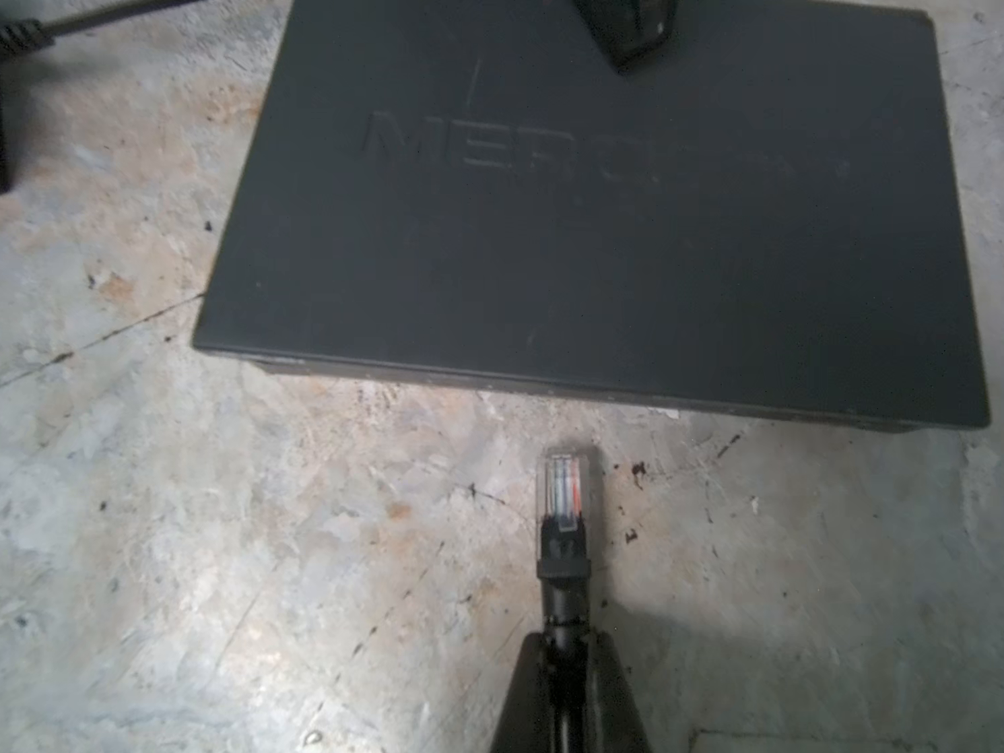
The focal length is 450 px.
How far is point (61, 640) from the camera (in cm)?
9.7
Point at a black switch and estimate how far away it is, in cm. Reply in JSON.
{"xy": [600, 209], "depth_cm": 10.2}
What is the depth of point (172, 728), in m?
0.094
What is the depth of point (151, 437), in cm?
10.8
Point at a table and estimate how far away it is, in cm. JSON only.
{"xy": [111, 560], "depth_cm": 10.2}
